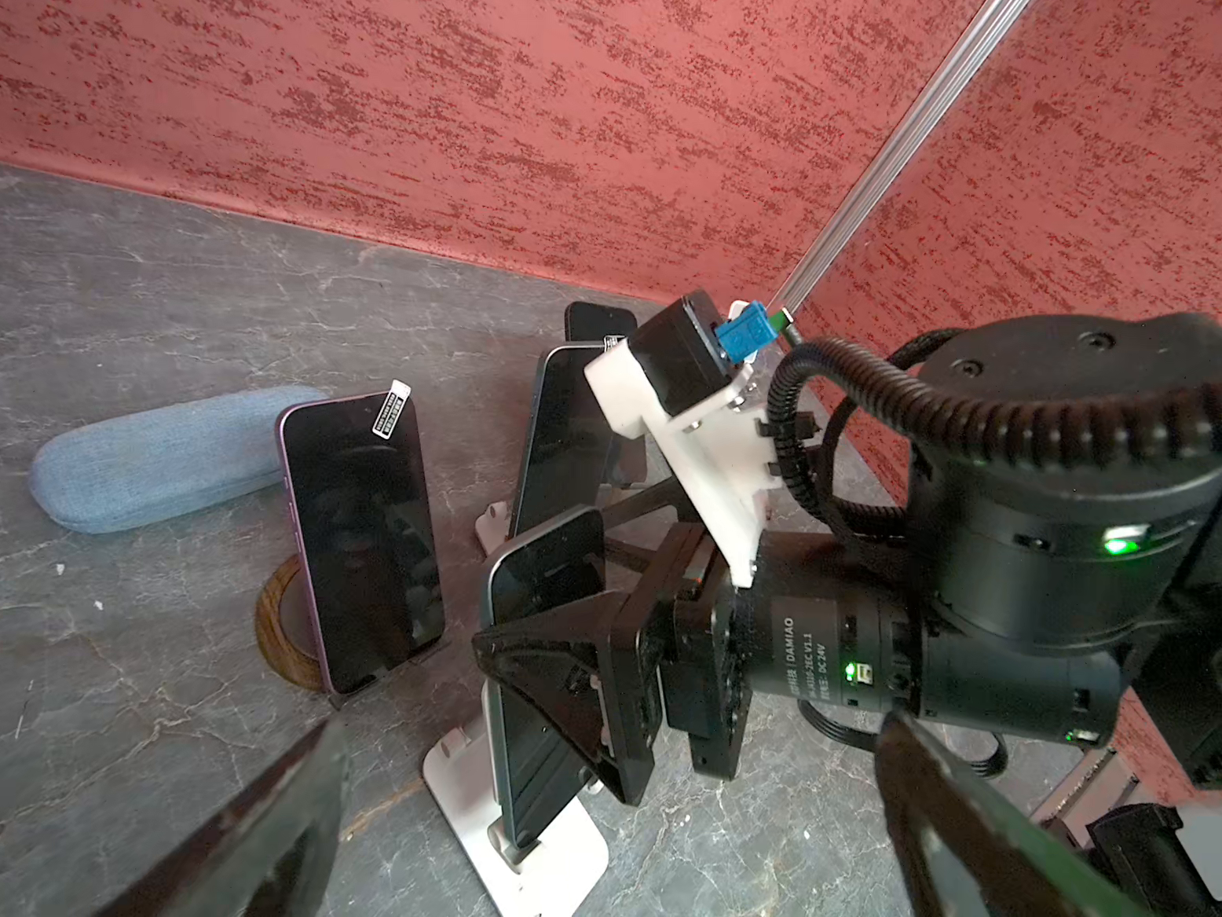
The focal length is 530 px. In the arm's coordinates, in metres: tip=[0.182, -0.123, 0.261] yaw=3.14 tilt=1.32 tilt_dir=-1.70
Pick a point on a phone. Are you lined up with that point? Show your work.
Phone: pixel (547, 570)
Going straight down, the gripper lands: below the image
Error right in the image ≈ 0.018 m
Error up in the image ≈ 0.101 m
Image right, in the arm's axes = (cos(yaw), sin(yaw)) = (cos(3.14), sin(3.14)) = (-1.000, 0.002)
Image up, in the arm's axes = (-sin(yaw), cos(yaw)) = (-0.002, -1.000)
Move = error right × image right + error up × image up = 0.018 × (-1.000, 0.002) + 0.101 × (-0.002, -1.000) = (-0.018, -0.101) m
Target = tip + move = (0.182, -0.123) + (-0.018, -0.101) = (0.164, -0.224) m
Distance to move = √((-0.018)² + (-0.101)²) = 0.103 m
Lined up (within 0.02 m)? 0.103 ≥ 0.02, so no
